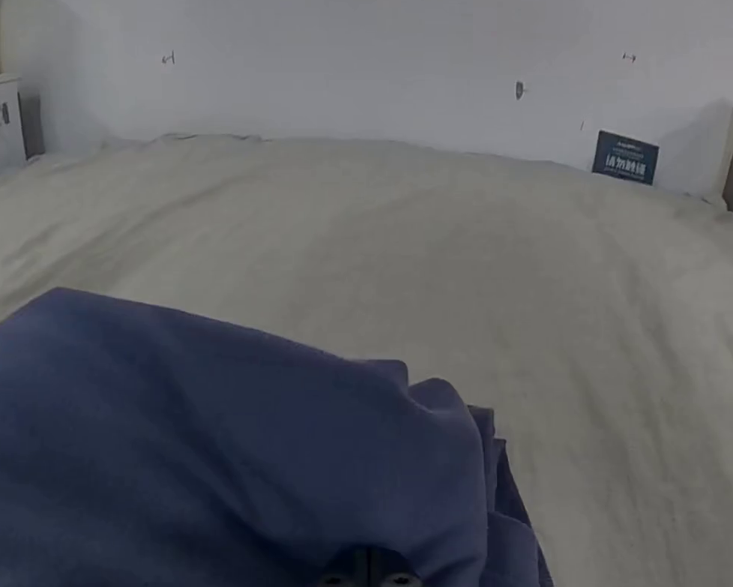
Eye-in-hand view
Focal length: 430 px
Please tell me the depth of the spot at (126, 289) as seen from the camera.
A. 220.8 cm
B. 53.1 cm
C. 108.3 cm
D. 26.1 cm
Answer: D
Along the viewing direction, how far away is the spot at (490, 576)?
A. 6.7 cm
B. 4.6 cm
C. 9.7 cm
Answer: C
I'd like to know the distance between the spot at (490, 576) and the spot at (670, 384).
A. 17.0 cm
B. 50.0 cm
C. 29.2 cm
D. 9.9 cm
Answer: A
So how much further back is the spot at (681, 337) than the spot at (670, 384), then?
A. 1.0 cm
B. 2.0 cm
C. 4.3 cm
Answer: C
Estimate how far from the lens the spot at (439, 252) is.
A. 32.6 cm
B. 17.8 cm
C. 109.2 cm
D. 59.7 cm
Answer: A
I'd like to know the distance between the spot at (439, 252) and the spot at (324, 202).
A. 15.5 cm
B. 27.9 cm
Answer: A
Is the spot at (324, 202) more in the foreground than the spot at (199, 497)?
A. No
B. Yes
Answer: A
Distance, the spot at (681, 337) to the spot at (199, 497)?
A. 5.9 cm
B. 17.3 cm
C. 10.1 cm
D. 29.6 cm
Answer: D
